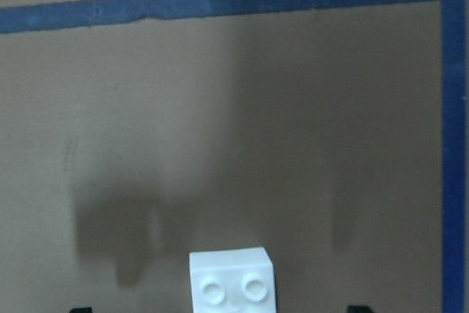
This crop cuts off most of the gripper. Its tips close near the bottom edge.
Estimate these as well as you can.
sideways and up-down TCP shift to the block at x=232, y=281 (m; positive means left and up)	(0.00, 0.01)
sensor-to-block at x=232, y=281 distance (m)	0.16
